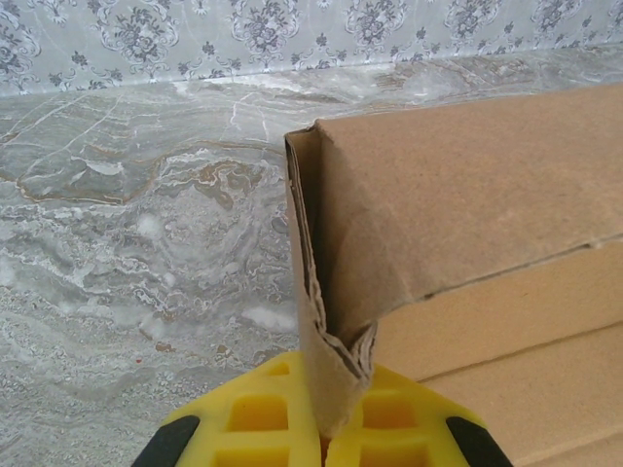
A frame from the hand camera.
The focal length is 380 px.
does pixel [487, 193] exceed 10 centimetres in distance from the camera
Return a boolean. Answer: False
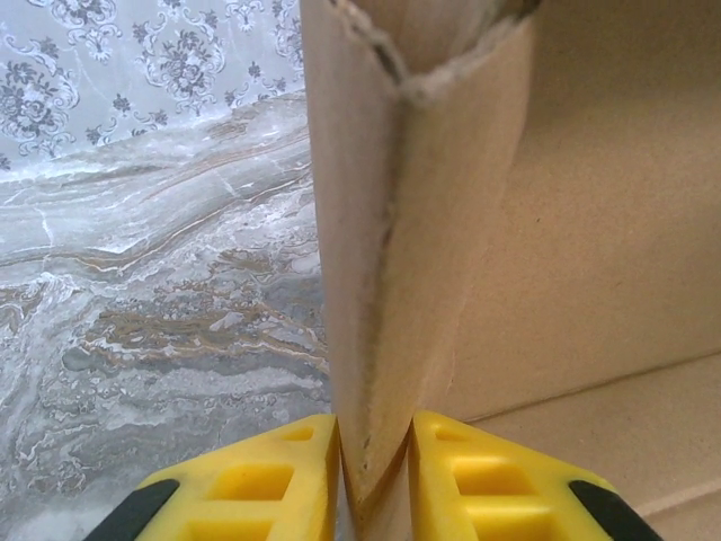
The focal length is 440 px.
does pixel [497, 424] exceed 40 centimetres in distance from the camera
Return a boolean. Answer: False
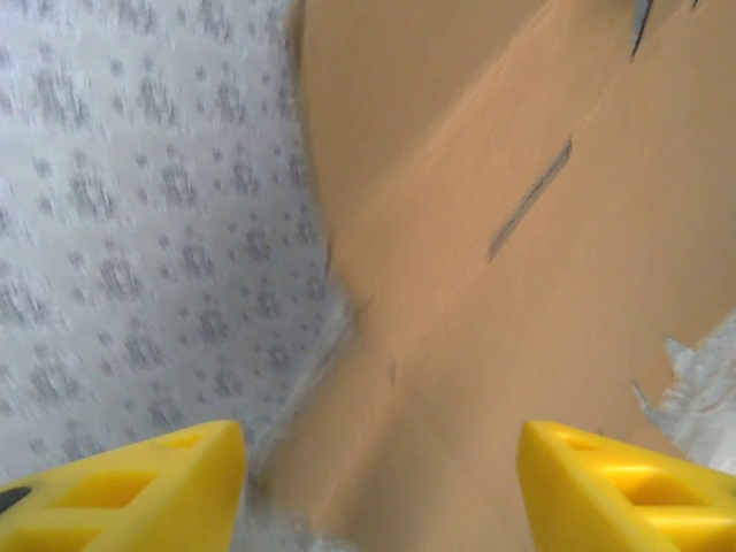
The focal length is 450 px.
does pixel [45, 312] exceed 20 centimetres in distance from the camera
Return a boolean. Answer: True
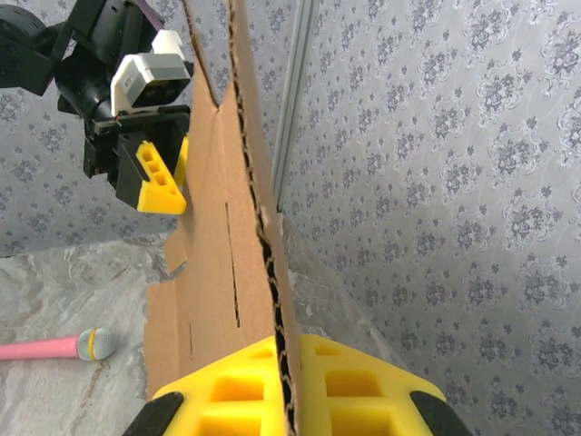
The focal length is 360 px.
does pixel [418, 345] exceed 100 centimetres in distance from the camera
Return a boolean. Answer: False
